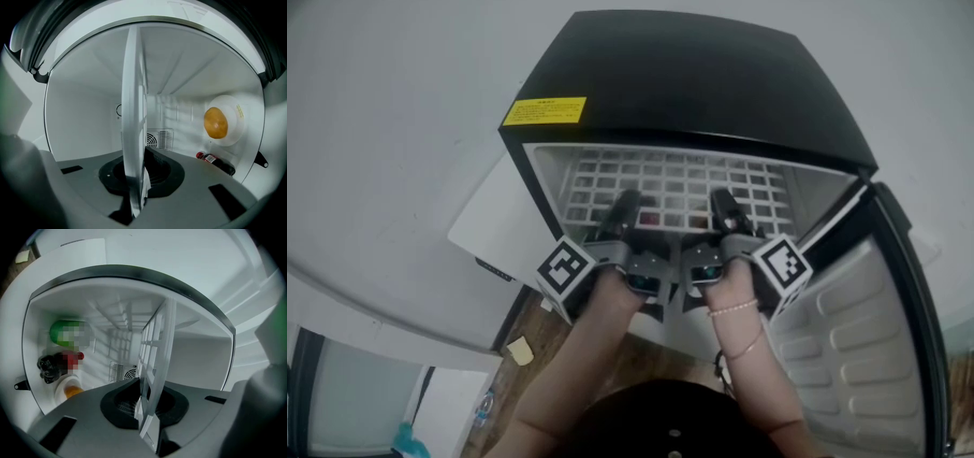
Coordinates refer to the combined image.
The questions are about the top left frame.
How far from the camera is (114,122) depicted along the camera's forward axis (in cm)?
26.3

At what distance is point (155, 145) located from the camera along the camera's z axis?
0.854 ft

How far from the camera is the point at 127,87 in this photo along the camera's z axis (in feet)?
0.156
